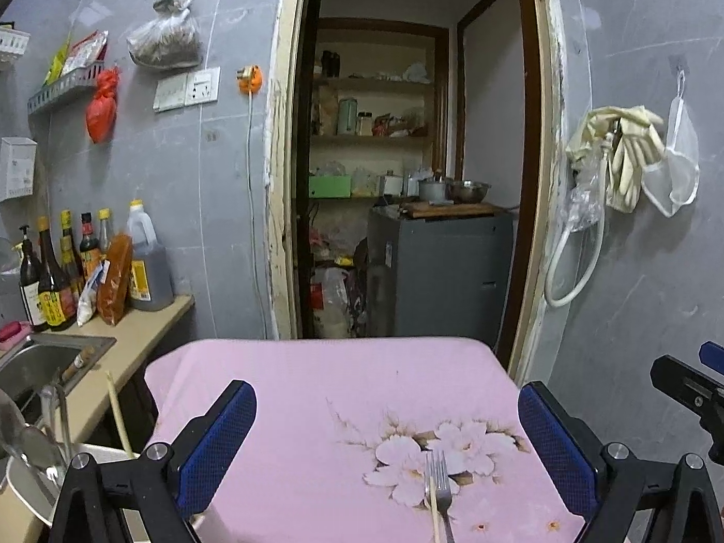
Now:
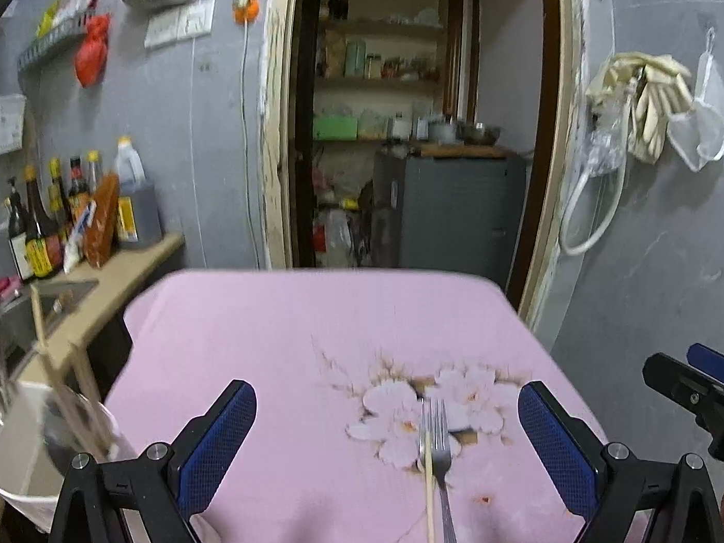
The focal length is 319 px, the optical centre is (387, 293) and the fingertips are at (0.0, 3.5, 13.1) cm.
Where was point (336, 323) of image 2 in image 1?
[347, 388]
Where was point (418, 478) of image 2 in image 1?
[426, 513]
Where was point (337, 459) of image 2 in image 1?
[357, 501]
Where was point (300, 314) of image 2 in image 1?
[315, 381]
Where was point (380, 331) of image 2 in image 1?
[386, 393]
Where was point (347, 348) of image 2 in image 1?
[359, 410]
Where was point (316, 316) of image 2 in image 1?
[329, 382]
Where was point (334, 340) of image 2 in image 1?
[346, 403]
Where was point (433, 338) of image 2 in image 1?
[432, 399]
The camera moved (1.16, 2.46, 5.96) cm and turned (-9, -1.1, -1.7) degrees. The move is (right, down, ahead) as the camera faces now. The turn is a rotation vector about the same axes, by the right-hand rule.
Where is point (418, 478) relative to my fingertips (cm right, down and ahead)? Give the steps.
Match in image 1: (426, 513)
Lens distortion: too large to triangulate
Depth by eye ≈ 21.2 cm
Right of the camera ≈ 2.4 cm
Down from the camera ≈ 14.1 cm
Offset = (right, down, depth) − fingertips = (2.4, 14.1, 21.2) − (0.0, 3.5, 13.1) = (2.4, 10.6, 8.1) cm
Would closing now pinch that exact spot? no
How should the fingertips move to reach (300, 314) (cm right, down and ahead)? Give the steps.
Match in image 1: (315, 381)
Lens distortion: too large to triangulate
Depth by eye ≈ 37.7 cm
Right of the camera ≈ -10.6 cm
Down from the camera ≈ 2.5 cm
Offset = (right, down, depth) − fingertips = (-10.6, 2.5, 37.7) − (0.0, 3.5, 13.1) = (-10.6, -1.0, 24.6) cm
Would closing now pinch that exact spot? no
